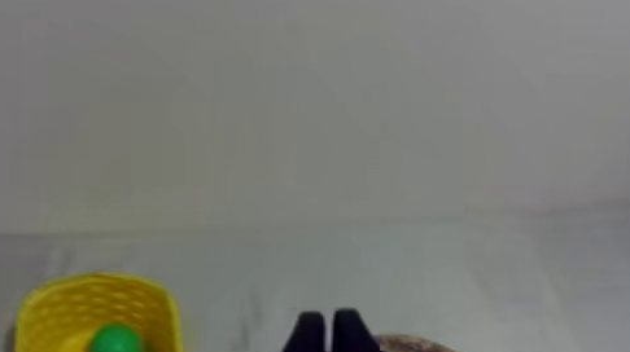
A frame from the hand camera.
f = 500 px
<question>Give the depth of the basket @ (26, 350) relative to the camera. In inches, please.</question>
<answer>17.9</answer>
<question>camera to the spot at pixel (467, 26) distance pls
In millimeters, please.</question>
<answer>590</answer>
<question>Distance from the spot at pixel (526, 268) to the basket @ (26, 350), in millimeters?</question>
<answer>750</answer>
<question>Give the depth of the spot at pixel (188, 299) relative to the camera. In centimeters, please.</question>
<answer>68.9</answer>
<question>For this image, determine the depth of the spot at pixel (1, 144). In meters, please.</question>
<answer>0.580</answer>
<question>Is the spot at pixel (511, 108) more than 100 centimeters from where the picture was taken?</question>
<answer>No.</answer>
